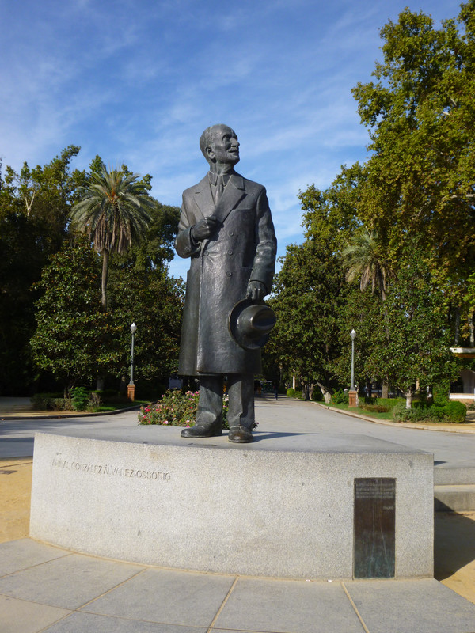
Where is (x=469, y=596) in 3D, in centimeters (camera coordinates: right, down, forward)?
(182, 220, 436)

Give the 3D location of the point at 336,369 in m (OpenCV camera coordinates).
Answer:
(6.49, 3.49, 36.22)

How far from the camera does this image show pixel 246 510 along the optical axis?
4.39m

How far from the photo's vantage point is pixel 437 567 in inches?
201

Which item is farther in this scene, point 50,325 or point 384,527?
point 50,325

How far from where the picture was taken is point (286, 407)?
3372 centimetres

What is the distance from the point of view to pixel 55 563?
4562 mm

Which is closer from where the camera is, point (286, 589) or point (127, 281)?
point (286, 589)

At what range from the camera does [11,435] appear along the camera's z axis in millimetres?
15156

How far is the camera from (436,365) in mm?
24312

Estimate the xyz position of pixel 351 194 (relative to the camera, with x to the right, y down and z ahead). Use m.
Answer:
(7.47, -7.99, 36.19)

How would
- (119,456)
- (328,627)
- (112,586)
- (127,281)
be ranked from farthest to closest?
1. (127,281)
2. (119,456)
3. (112,586)
4. (328,627)

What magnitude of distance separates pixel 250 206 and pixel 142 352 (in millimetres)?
30547

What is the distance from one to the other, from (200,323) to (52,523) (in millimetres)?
2332

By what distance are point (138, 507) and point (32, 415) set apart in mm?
19885

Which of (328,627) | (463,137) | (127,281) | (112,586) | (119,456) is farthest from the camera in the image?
(127,281)

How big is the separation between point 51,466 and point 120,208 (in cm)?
3219

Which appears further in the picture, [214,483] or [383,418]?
[383,418]

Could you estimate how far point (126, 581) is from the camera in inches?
163

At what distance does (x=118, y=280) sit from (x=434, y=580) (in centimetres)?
3820

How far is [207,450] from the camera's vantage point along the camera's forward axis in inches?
179

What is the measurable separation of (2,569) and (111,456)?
1.18 metres

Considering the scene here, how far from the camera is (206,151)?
5645 millimetres
